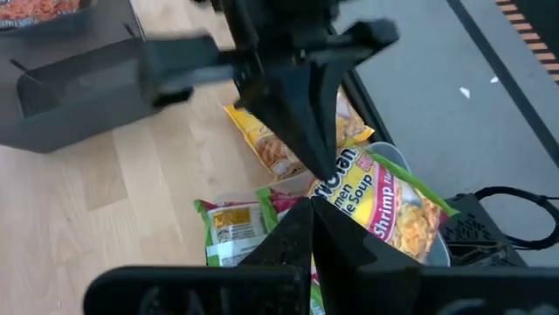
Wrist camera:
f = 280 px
the spot at 343,142 camera depth (cm) = 32
viewer distance to the spot at 452,303 (cm) = 4
the spot at 416,57 minus the spot at 112,56 depth (cm) = 100
d(the spot at 44,213, the spot at 64,284) (cm) = 8
